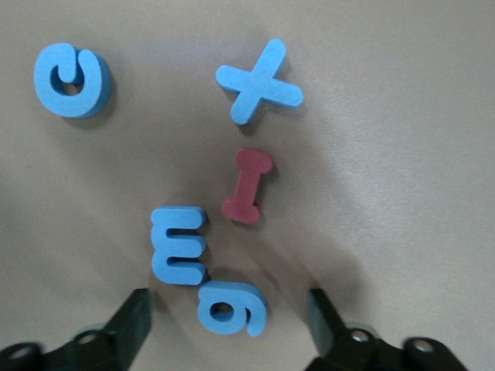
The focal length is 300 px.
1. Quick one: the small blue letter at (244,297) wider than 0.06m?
no
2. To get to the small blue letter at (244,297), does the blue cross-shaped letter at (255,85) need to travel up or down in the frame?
down
